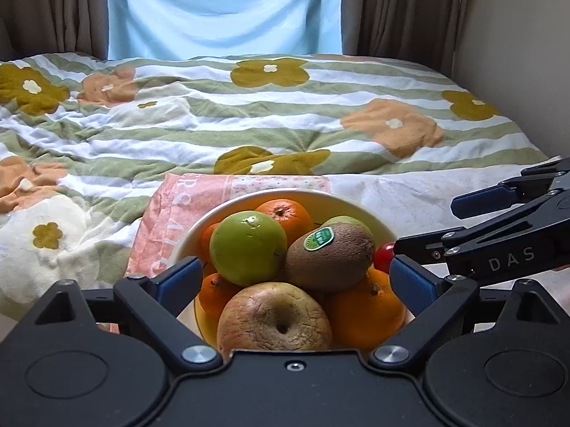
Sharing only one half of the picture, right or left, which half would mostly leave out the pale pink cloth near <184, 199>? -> Right.
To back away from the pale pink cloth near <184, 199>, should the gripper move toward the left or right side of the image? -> Right.
